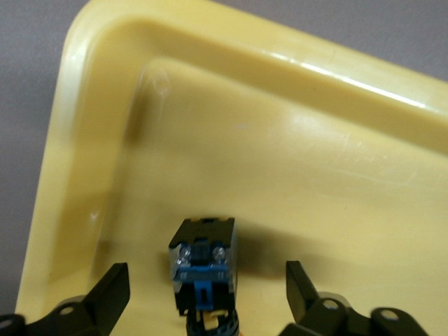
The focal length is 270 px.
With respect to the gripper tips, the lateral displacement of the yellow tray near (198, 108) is 0.4 cm to the left.
